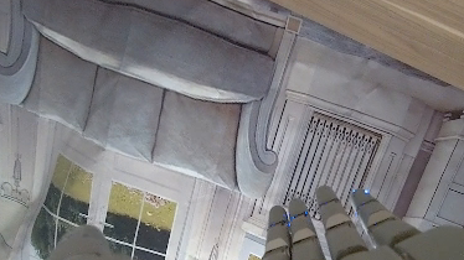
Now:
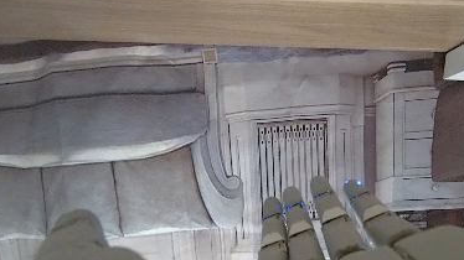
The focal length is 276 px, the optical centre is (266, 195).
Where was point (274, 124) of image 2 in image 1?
[330, 119]
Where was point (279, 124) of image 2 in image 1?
[334, 121]
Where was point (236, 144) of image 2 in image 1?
[286, 122]
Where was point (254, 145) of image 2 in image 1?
[303, 131]
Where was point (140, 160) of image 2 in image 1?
[191, 98]
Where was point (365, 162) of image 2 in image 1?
[401, 194]
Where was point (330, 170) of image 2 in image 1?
[365, 186]
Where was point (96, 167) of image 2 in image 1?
[148, 88]
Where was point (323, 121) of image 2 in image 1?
[377, 137]
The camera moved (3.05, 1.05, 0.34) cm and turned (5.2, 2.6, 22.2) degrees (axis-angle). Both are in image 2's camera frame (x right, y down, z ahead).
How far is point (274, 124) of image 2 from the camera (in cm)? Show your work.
Match in image 1: (330, 119)
Lens distortion: small, but non-square pixels can throw off triangulation
Depth ≈ 53.6 cm
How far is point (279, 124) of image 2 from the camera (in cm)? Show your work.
Match in image 1: (334, 121)
Lens distortion: small, but non-square pixels can throw off triangulation
Depth ≈ 53.5 cm
